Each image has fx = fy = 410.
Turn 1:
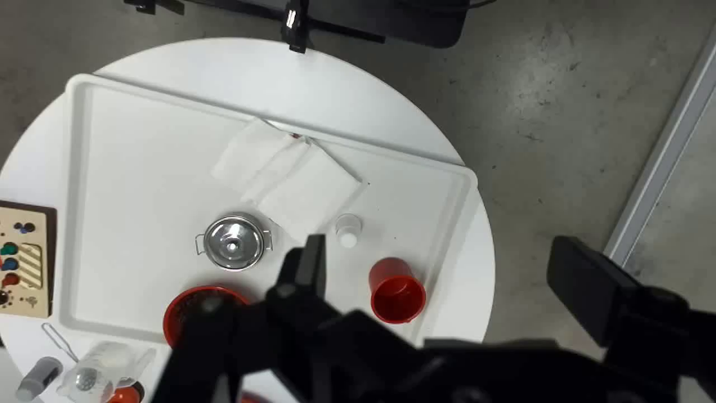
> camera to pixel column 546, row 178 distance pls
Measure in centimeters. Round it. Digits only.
155
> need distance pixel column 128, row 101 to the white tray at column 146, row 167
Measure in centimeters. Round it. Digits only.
10
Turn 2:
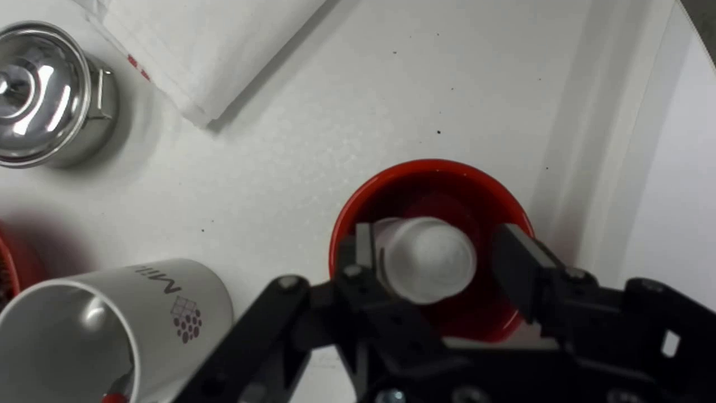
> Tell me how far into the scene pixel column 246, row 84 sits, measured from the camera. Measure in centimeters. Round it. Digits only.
27
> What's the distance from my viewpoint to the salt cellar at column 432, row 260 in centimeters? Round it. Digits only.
16
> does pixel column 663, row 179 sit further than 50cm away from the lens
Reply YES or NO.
NO
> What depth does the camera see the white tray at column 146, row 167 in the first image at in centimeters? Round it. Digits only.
66
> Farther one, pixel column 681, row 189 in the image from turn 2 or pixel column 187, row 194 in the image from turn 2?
pixel column 187, row 194 in the image from turn 2
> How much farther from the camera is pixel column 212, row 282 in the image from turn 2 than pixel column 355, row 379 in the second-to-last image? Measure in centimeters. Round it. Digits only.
18
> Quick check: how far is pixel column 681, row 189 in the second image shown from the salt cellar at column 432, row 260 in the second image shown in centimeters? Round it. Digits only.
18
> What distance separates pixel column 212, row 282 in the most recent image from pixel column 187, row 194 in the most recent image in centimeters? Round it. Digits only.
7
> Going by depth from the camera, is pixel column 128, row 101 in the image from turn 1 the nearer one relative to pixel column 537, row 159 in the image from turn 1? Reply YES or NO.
YES
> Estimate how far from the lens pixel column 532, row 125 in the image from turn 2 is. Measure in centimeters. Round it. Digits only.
25
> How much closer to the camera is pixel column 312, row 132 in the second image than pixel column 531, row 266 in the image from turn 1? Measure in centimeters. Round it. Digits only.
138
